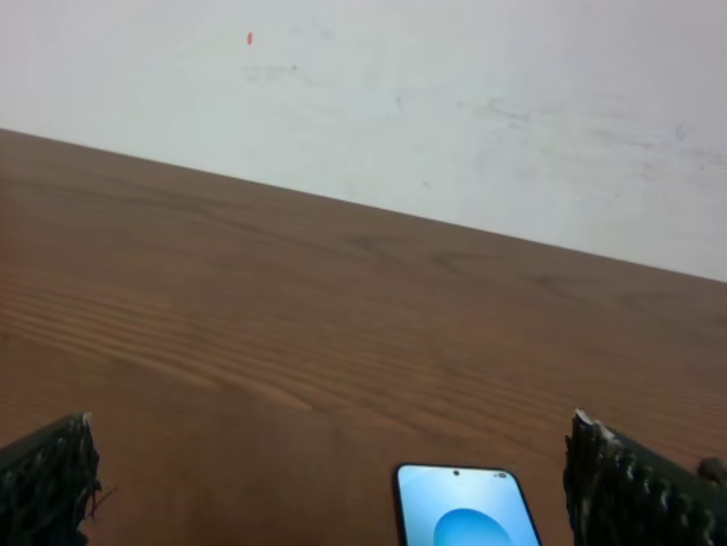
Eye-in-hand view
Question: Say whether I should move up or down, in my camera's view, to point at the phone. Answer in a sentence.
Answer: Go down to aim at the phone.

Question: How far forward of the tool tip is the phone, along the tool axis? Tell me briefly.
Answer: 11.7cm from the fingertips.

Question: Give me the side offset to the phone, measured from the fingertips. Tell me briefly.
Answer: Roughly 6.9cm right for the phone.

